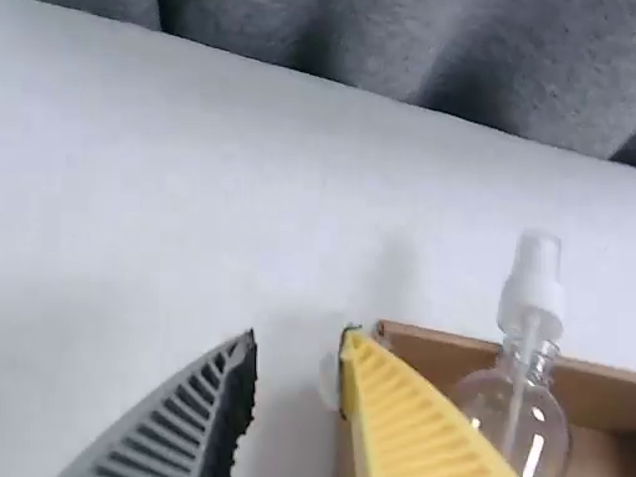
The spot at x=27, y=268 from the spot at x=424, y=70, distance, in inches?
The distance is about 10 inches.

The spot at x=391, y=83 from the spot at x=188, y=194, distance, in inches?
The distance is about 6 inches.

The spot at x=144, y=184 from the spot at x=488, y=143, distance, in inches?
The distance is about 8 inches.

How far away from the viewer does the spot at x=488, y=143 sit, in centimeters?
The spot at x=488, y=143 sits about 34 centimeters away.

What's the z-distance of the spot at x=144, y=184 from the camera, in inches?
That's 10 inches.

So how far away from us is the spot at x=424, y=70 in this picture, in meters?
About 0.36 meters.

